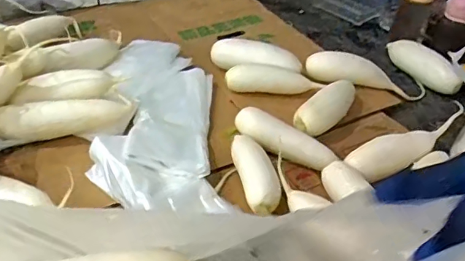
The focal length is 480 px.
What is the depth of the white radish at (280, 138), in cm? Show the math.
Edge pixels: (236, 114), (329, 164)
Physical size ≈ 16.3 cm
Size in pixels = sqrt((329 - 236)^2 + (164 - 114)^2) = 106 px
Distance = focal length * physical size / size in pixels = 480 * 16.3 / 106 = 73.8 cm
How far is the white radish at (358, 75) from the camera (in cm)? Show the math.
Edge pixels: (305, 62), (424, 88)
Physical size ≈ 24.1 cm
Size in pixels = sqrt((424 - 305)^2 + (88 - 62)^2) = 122 px
Distance = focal length * physical size / size in pixels = 480 * 24.1 / 122 = 94.8 cm
